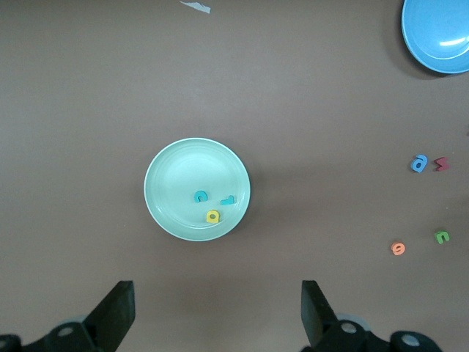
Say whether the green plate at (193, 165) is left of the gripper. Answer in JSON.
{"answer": true}
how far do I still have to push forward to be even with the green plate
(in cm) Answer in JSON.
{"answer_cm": 38.4}
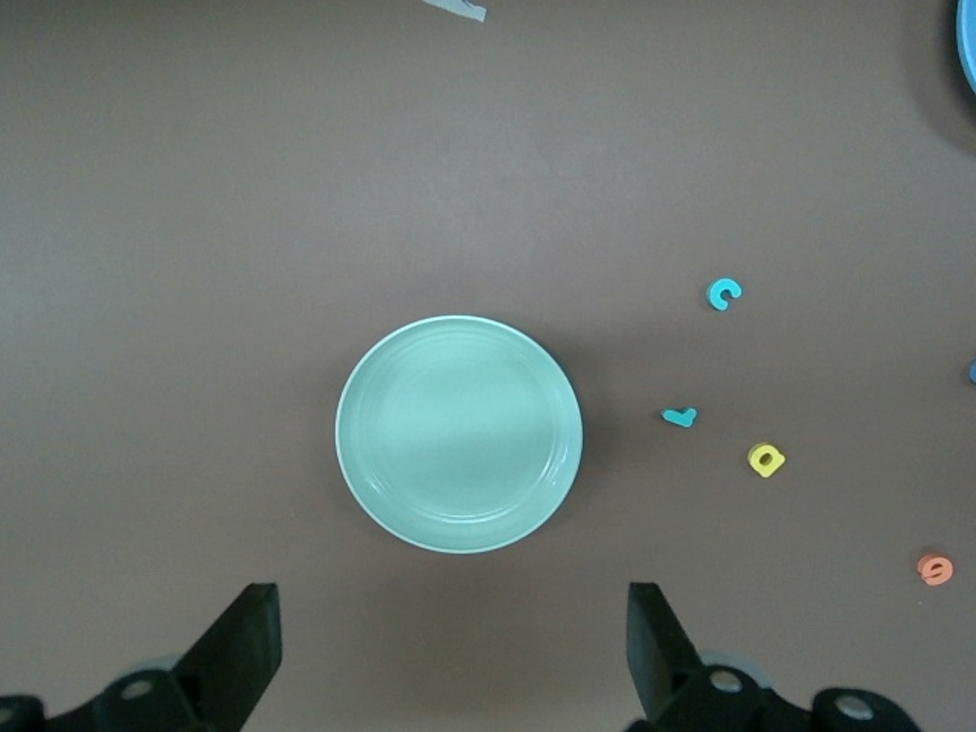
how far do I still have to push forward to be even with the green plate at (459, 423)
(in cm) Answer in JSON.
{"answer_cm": 32.9}
